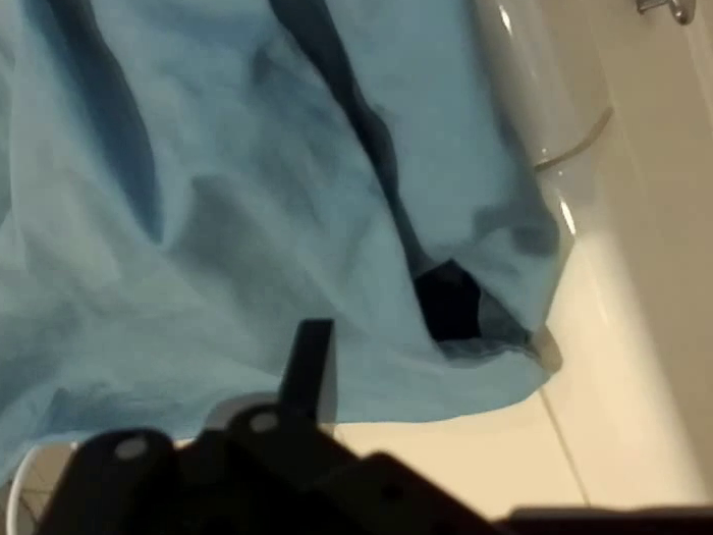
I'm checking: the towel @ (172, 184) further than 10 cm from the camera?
yes
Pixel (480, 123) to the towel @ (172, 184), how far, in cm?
9.0 cm
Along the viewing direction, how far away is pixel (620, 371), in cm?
25.1 cm
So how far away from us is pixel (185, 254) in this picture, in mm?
228 mm
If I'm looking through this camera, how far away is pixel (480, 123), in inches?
8.0 in
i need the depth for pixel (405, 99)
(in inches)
8.3 in
